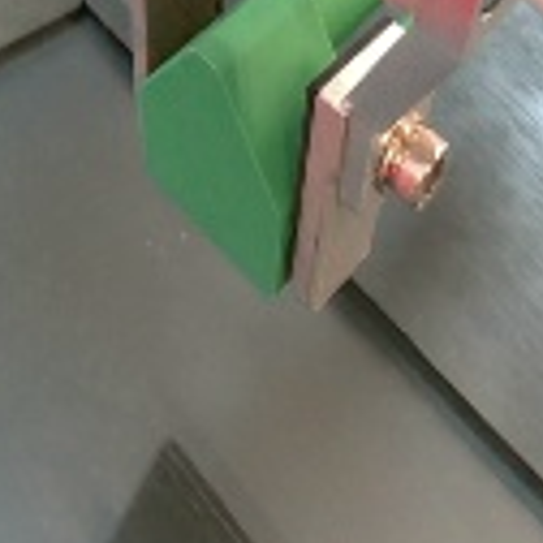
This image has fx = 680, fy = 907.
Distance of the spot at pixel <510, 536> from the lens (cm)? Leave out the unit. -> 28.1
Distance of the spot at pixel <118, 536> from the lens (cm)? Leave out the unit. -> 23.1
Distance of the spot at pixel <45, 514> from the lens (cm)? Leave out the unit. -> 24.2
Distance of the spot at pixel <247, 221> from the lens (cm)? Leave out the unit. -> 13.3
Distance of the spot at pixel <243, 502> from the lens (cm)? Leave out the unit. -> 26.3
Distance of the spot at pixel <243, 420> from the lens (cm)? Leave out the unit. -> 28.1
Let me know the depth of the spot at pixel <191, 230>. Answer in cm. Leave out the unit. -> 32.9
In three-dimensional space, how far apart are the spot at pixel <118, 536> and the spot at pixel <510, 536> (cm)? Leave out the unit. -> 15.9
